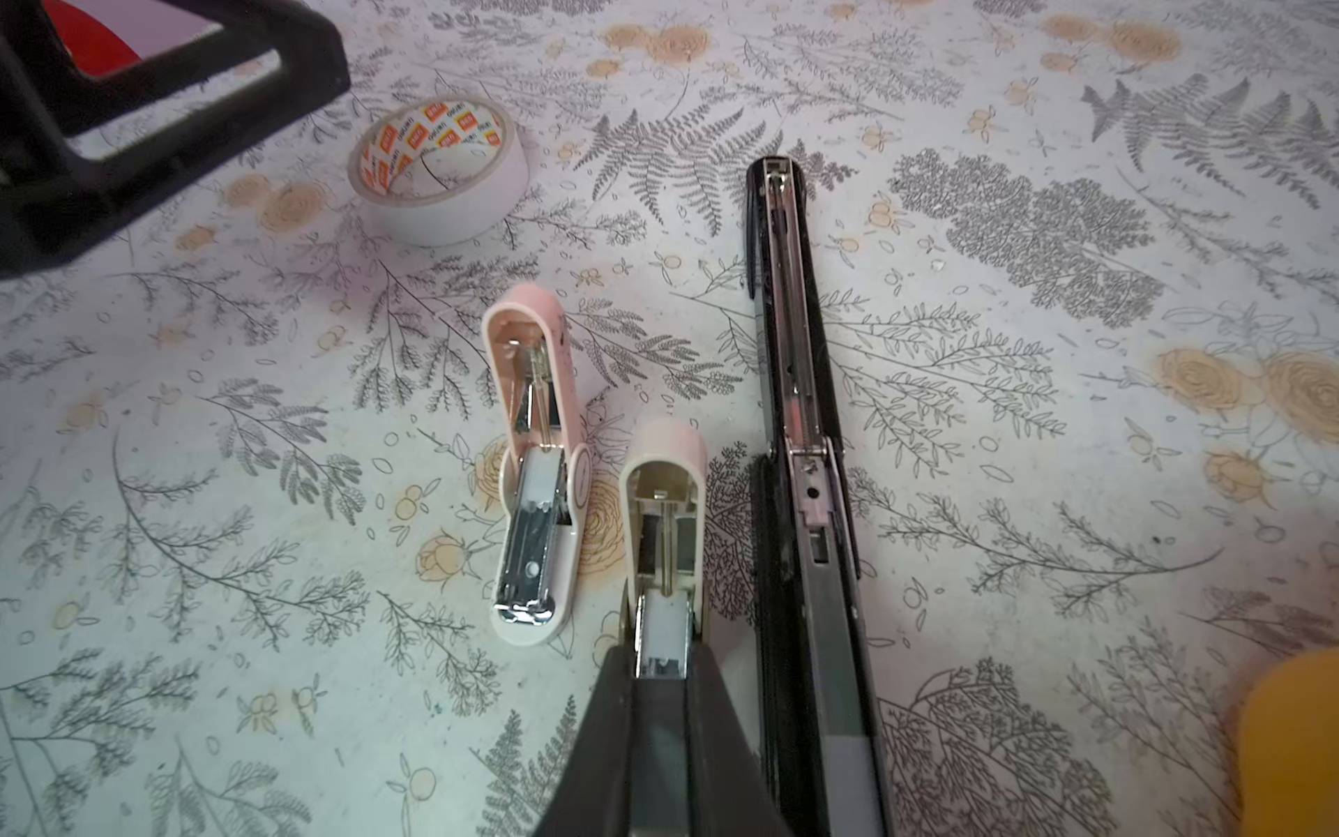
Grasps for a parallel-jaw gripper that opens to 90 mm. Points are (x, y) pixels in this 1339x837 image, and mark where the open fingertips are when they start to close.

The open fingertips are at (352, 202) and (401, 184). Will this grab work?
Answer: Yes

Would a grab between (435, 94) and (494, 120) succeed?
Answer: No

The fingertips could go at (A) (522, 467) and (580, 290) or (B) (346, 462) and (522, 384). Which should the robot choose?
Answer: A

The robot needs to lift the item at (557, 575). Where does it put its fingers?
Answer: [[469, 487], [616, 516]]

